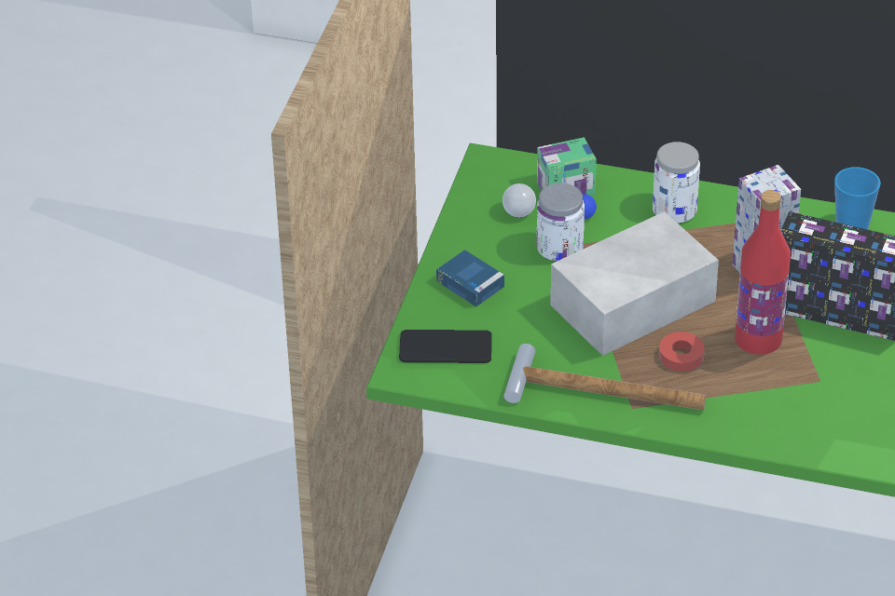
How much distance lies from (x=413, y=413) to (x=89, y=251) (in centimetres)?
97.3

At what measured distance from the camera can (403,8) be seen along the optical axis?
446.5cm

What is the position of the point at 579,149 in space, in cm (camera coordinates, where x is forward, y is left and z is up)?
(451.7, -22.3, 25.2)

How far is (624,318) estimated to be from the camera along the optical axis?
13.899 ft

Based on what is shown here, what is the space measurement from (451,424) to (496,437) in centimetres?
9.6

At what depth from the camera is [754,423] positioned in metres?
4.148

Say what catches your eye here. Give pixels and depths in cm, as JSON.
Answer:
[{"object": "box", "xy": [633, 282], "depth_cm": 425.4}, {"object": "hammer", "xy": [591, 385], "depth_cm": 418.5}]

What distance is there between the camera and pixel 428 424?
5300mm

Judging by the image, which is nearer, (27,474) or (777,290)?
(777,290)

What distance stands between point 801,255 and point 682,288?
0.645 feet

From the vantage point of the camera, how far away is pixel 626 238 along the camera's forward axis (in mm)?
4331

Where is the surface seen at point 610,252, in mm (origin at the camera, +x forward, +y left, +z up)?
(4307, -263, 73)

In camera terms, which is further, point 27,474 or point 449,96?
point 449,96

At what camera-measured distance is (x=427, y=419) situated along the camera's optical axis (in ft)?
17.421

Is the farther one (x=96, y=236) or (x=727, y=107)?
(x=96, y=236)

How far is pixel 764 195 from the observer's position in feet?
13.406

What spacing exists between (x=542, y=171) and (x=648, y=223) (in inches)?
10.07

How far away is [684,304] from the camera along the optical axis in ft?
14.140
